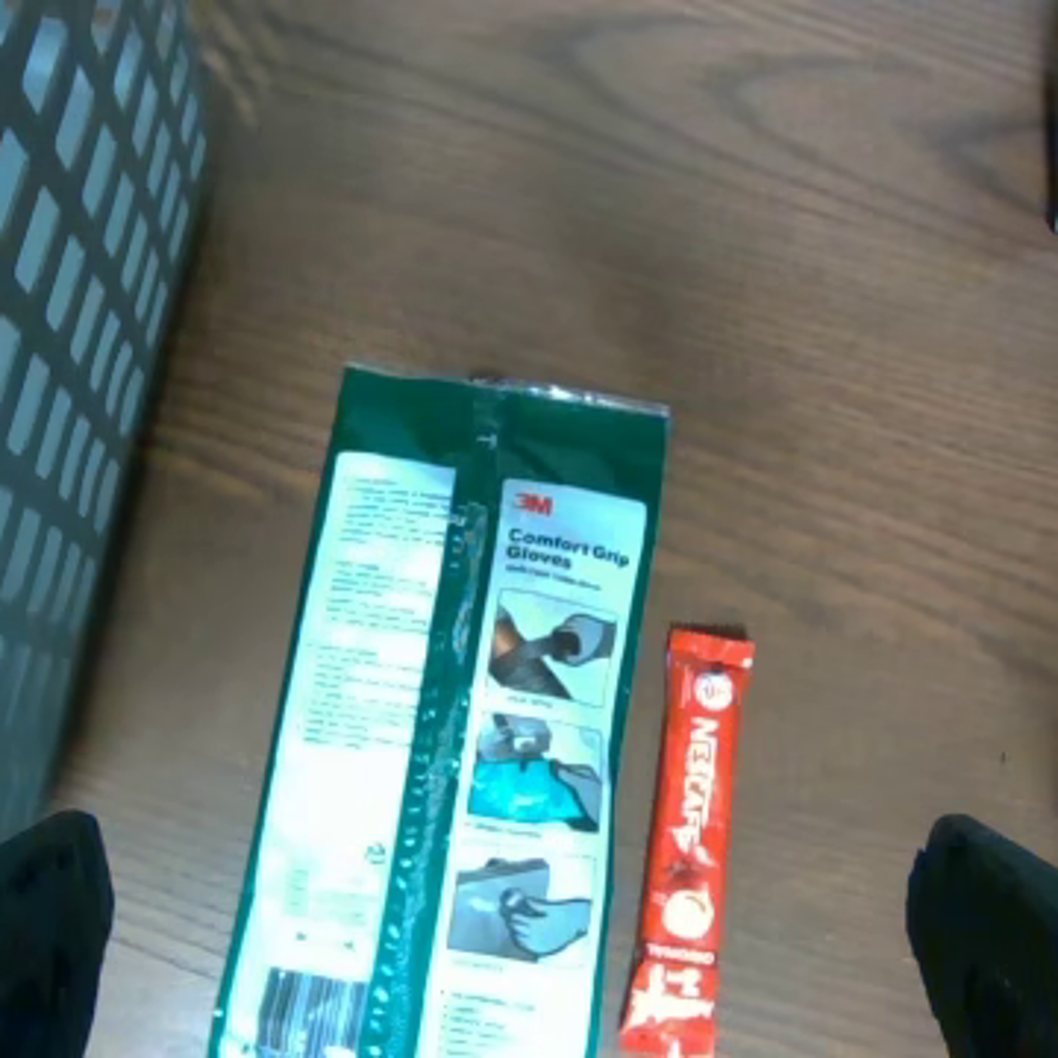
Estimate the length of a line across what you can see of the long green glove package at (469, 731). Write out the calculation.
Real span ≈ 13.0 cm
Endpoints: (280, 710), (619, 749)
Apparent span = sqrt((619 - 280)^2 + (749 - 710)^2) = 341 px
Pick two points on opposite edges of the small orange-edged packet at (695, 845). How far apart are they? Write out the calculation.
Real span ≈ 2.8 cm
Endpoints: (653, 840), (726, 849)
Apparent span = sqrt((726 - 653)^2 + (849 - 840)^2) = 74 px
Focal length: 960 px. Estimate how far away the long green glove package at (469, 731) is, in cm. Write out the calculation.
Depth = focal length * real span / apparent span = 960 * 13.0 / 341 = 36.6 cm
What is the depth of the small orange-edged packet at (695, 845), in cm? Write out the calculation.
Depth = focal length * real span / apparent span = 960 * 2.8 / 74 = 36.3 cm
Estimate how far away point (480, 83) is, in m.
0.448
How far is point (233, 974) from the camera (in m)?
0.339
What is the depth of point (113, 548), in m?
0.384
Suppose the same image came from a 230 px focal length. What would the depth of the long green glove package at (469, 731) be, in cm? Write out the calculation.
Depth = focal length * real span / apparent span = 230 * 13.0 / 341 = 8.8 cm
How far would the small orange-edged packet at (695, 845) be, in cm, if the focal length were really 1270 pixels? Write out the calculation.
Depth = focal length * real span / apparent span = 1270 * 2.8 / 74 = 48.1 cm
